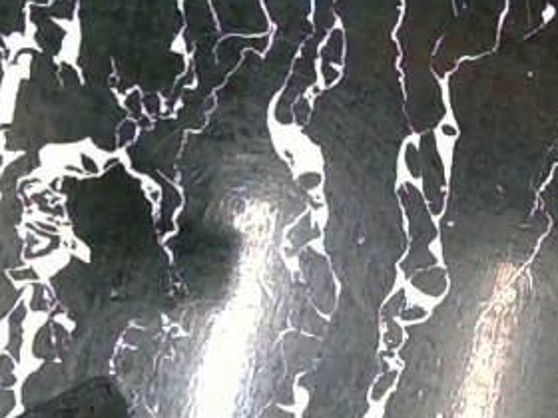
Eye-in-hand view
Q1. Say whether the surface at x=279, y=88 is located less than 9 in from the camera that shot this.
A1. No

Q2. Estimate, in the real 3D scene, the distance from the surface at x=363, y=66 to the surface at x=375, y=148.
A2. 1.2 in

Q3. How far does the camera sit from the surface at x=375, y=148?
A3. 12.1 in

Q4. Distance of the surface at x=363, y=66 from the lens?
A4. 12.0 in

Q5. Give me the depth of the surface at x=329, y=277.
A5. 12.0 in

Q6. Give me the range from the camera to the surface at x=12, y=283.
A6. 11.0 in

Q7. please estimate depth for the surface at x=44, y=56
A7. 10.9 in

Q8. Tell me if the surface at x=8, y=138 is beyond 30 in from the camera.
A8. No

